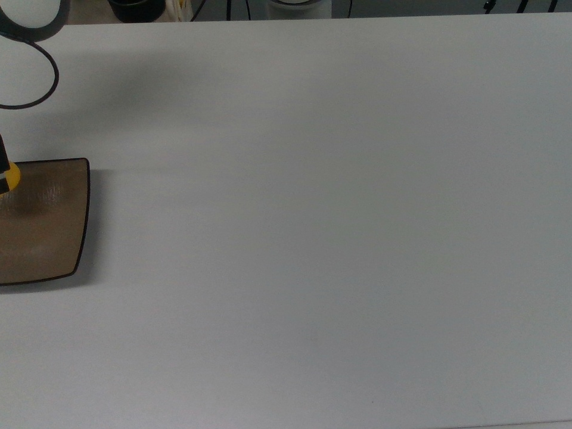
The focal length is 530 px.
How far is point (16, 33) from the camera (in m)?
0.622
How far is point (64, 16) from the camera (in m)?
0.650
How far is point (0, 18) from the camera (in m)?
0.602
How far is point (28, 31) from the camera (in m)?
0.624
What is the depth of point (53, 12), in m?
0.629
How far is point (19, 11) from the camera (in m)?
0.602
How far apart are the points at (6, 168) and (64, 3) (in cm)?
25.4
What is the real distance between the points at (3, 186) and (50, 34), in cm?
25.1
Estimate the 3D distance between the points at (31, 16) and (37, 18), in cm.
0.6
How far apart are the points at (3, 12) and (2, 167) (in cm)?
23.3
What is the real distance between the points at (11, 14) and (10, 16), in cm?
0.3
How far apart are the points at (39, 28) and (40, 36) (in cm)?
1.9
